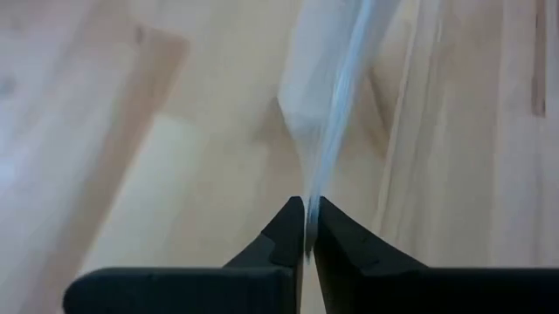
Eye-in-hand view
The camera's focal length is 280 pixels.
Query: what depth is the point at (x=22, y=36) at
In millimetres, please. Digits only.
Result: 227
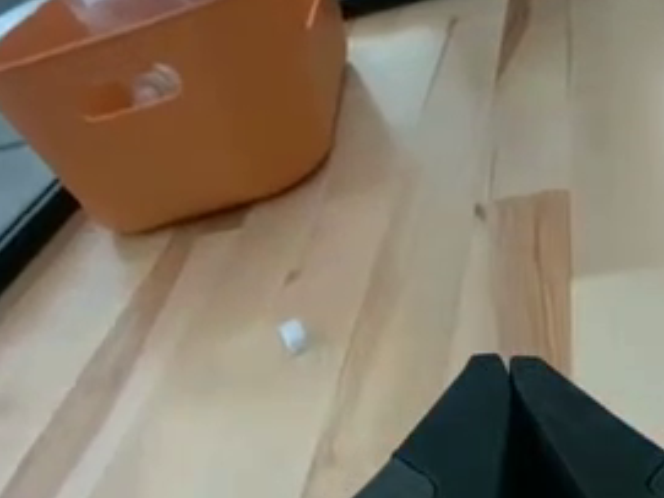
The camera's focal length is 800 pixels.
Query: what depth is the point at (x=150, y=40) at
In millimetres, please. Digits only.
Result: 401
